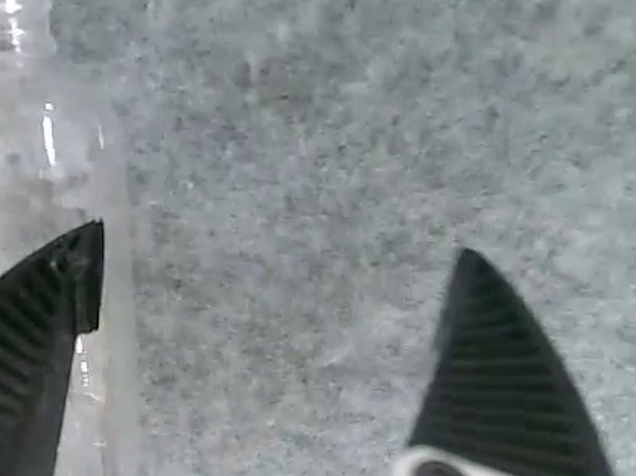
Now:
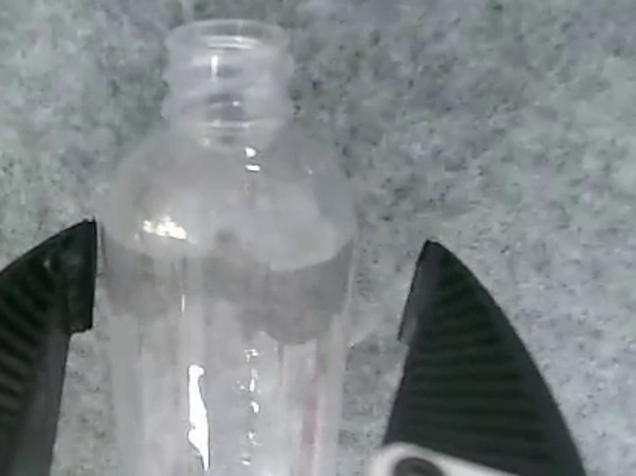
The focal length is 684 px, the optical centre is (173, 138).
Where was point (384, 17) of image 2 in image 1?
[404, 103]
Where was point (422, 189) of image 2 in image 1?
[406, 243]
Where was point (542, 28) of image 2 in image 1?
[524, 132]
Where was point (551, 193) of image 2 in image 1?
[506, 263]
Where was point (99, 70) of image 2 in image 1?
[168, 105]
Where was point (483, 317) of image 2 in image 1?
on the gripper
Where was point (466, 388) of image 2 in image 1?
on the gripper
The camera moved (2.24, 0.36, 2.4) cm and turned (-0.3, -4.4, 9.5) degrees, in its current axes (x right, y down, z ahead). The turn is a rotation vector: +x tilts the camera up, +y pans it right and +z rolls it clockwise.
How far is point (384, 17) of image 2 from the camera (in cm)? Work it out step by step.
Match in image 1: (404, 103)
Lens distortion: small
Corrected for the turn = (404, 103) rotated by (0.3, 4.4, -9.5) degrees = (454, 55)
Disparity in x = 454 - 384 = 70 px
Pixels from centre = 454 - 173 = 281 px
Depth = (focal length · move right - pixels from centre · move ahead) / disparity = (684 · 2.24 - 281 · 2.4) / 70 = (1532.16 - 674.4) / 70 = 857.76 / 70 = 12.3 cm
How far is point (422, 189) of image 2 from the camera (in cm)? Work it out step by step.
Match in image 1: (406, 243)
Lens distortion: small
Corrected for the turn = (406, 243) rotated by (0.3, 4.4, -9.5) degrees = (480, 197)
Disparity in x = 480 - 422 = 58 px
Pixels from centre = 480 - 173 = 307 px
Depth = (focal length · move right - pixels from centre · move ahead) / disparity = (684 · 2.24 - 307 · 2.4) / 58 = (1532.16 - 736.8) / 58 = 795.36 / 58 = 13.7 cm
